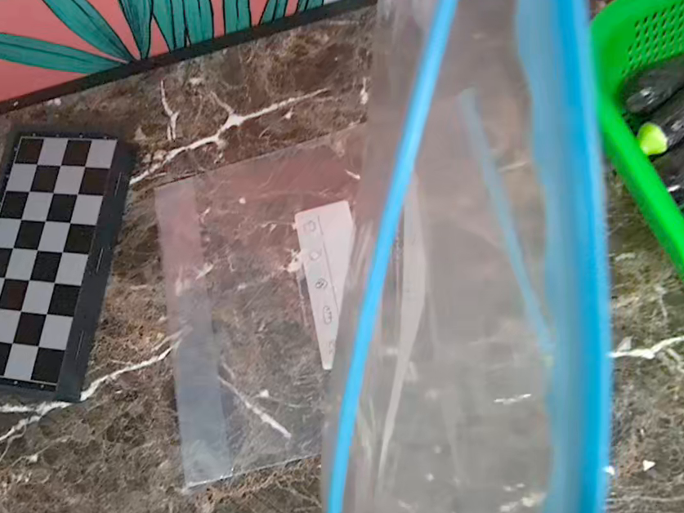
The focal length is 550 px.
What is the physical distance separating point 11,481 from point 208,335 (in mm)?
217

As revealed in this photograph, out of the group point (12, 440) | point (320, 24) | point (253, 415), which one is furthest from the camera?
point (320, 24)

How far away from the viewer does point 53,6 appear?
1.802ft

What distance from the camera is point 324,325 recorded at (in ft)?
1.60

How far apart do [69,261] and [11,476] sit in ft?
0.62

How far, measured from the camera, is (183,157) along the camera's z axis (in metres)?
0.56

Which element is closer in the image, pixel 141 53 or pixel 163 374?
pixel 163 374

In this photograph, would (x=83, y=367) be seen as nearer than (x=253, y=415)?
No

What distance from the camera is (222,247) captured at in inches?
20.73

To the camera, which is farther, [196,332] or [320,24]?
[320,24]

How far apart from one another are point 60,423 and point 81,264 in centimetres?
13.9

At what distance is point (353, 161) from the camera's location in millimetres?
528

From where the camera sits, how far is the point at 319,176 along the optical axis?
0.53 m

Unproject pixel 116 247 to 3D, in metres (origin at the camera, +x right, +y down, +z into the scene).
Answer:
(-0.227, -0.010, 0.548)

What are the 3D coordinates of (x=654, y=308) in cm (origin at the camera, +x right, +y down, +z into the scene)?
(25.0, 3.8, 44.7)

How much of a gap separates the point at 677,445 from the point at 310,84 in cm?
43.5

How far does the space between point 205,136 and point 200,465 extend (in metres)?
0.30

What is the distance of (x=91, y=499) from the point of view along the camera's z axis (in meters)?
0.48

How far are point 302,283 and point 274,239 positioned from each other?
0.05 metres

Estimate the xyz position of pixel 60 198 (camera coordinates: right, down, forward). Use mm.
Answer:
(-276, -54, 532)

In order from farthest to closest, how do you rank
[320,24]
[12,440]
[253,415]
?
[320,24], [12,440], [253,415]

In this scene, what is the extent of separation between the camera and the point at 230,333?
0.50m

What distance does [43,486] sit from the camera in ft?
1.62
